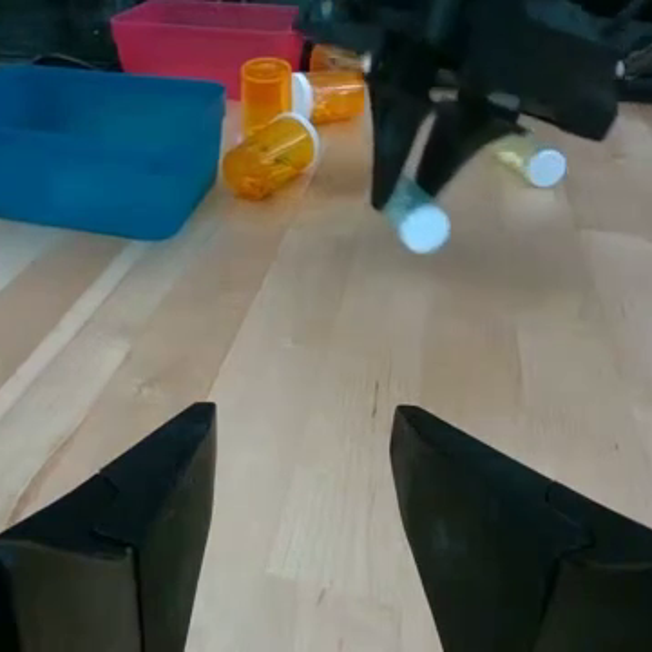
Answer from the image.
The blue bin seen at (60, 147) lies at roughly 35cm from the camera.
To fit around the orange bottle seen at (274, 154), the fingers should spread 4cm.
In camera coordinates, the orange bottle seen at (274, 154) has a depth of 42cm.
